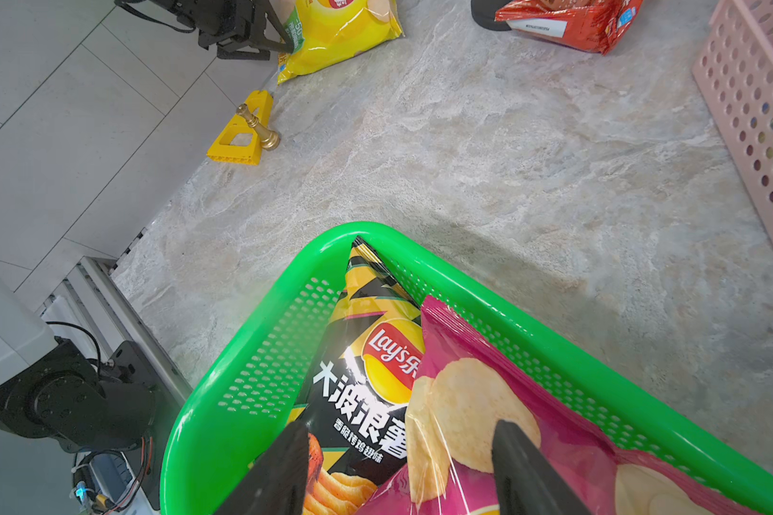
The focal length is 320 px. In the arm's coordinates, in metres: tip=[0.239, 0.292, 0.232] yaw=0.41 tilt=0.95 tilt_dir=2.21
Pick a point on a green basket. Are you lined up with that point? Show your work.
Green basket: pixel (231, 420)
Spot straight below the gripper: (449, 428)
Error right in the picture ≈ -0.206 m
Error up in the picture ≈ 0.001 m
Picture right, in the arm's axes = (cos(yaw), sin(yaw)) = (cos(0.41), sin(0.41)) = (0.917, 0.399)
Picture up, in the arm's axes = (-sin(yaw), cos(yaw)) = (-0.399, 0.917)
Move = error right · picture right + error up · picture up = -0.206 · (0.917, 0.399) + 0.001 · (-0.399, 0.917) = (-0.189, -0.081) m
Target = tip + move = (0.239, 0.292) + (-0.189, -0.081) = (0.050, 0.211) m
Length of the move = √((-0.189)² + (-0.081)²) = 0.206 m
Lined up (within 0.02 m)? 0.206 ≥ 0.02, so no
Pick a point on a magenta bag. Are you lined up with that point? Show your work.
Magenta bag: pixel (628, 486)
Spot straight below the gripper: (449, 428)
Error right in the picture ≈ 0.079 m
Error up in the picture ≈ -0.021 m
Picture right, in the arm's axes = (cos(yaw), sin(yaw)) = (cos(0.41), sin(0.41)) = (0.917, 0.399)
Picture up, in the arm's axes = (-sin(yaw), cos(yaw)) = (-0.399, 0.917)
Move = error right · picture right + error up · picture up = 0.079 · (0.917, 0.399) + (-0.021) · (-0.399, 0.917) = (0.081, 0.012) m
Target = tip + move = (0.239, 0.292) + (0.081, 0.012) = (0.320, 0.304) m
Length of the move = √(0.081² + 0.012²) = 0.082 m
Lined up (within 0.02 m)? 0.082 ≥ 0.02, so no
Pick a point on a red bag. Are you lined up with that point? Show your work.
Red bag: pixel (580, 4)
Spot straight below the gripper: (449, 428)
Error right in the picture ≈ 0.149 m
Error up in the picture ≈ 0.369 m
Picture right, in the arm's axes = (cos(yaw), sin(yaw)) = (cos(0.41), sin(0.41)) = (0.917, 0.399)
Picture up, in the arm's axes = (-sin(yaw), cos(yaw)) = (-0.399, 0.917)
Move = error right · picture right + error up · picture up = 0.149 · (0.917, 0.399) + 0.369 · (-0.399, 0.917) = (-0.011, 0.398) m
Target = tip + move = (0.239, 0.292) + (-0.011, 0.398) = (0.228, 0.690) m
Length of the move = √((-0.011)² + 0.398²) = 0.398 m
Lined up (within 0.02 m)? 0.398 ≥ 0.02, so no
